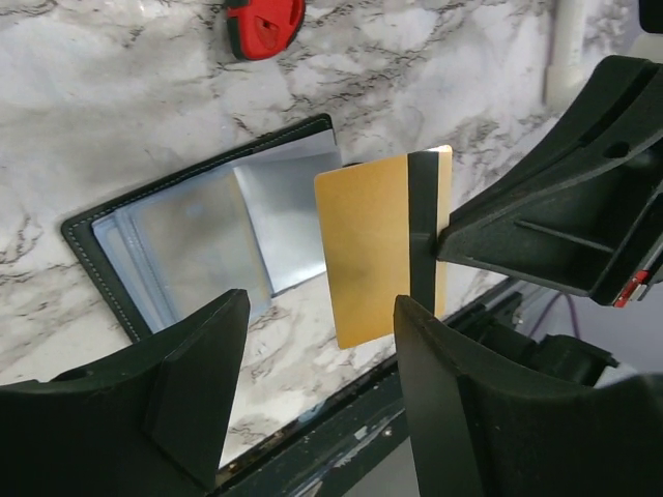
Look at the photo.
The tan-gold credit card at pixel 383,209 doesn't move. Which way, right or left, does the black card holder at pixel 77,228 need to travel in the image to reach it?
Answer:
right
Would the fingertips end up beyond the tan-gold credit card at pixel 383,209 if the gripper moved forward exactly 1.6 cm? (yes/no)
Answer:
no
